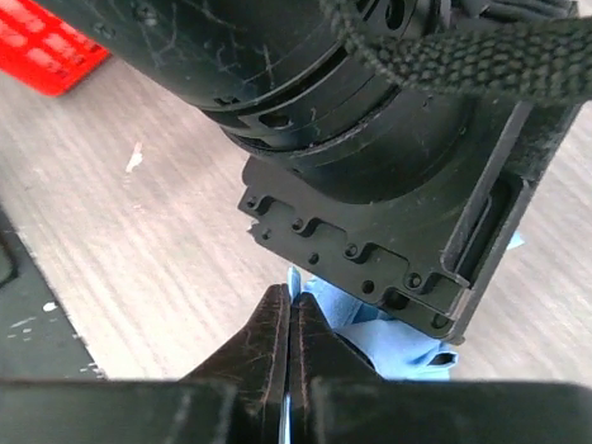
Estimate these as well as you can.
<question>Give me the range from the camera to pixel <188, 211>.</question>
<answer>0.343 m.</answer>
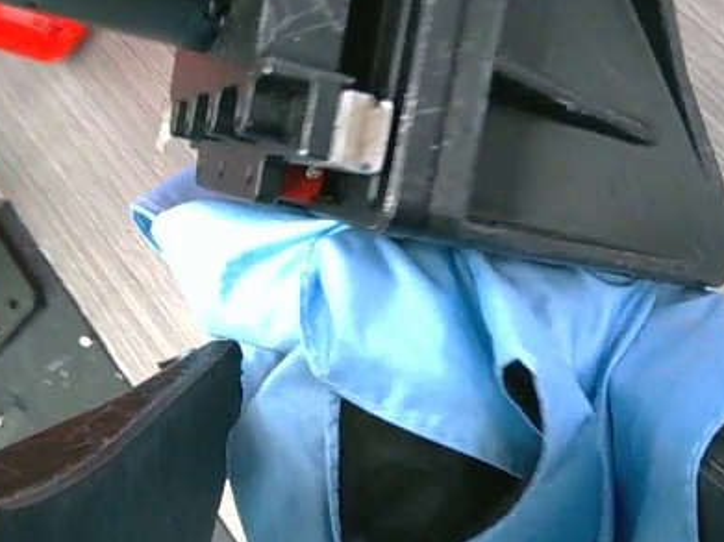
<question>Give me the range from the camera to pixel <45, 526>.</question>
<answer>0.076 m.</answer>
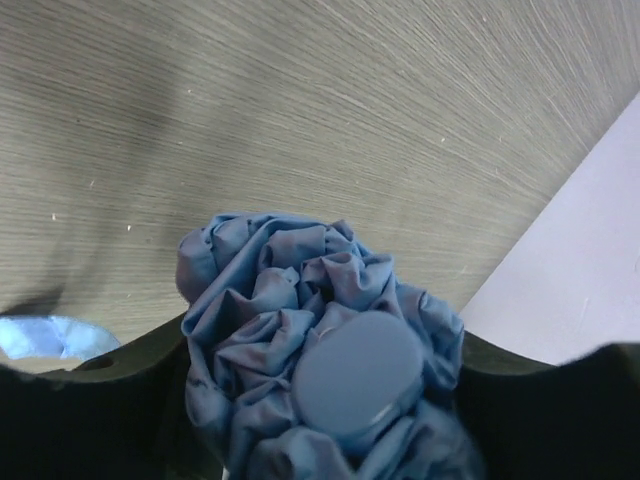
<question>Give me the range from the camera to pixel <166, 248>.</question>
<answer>0.228 m.</answer>
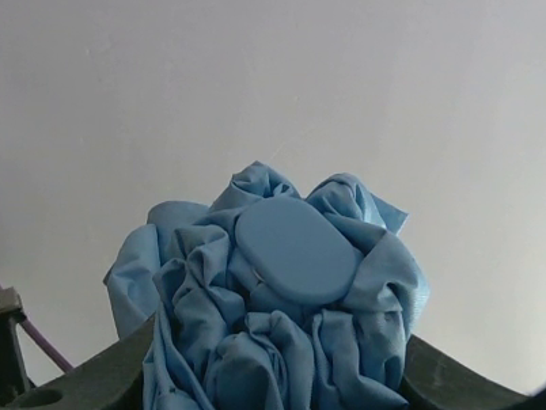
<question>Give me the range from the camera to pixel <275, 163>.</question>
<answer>0.677 m.</answer>
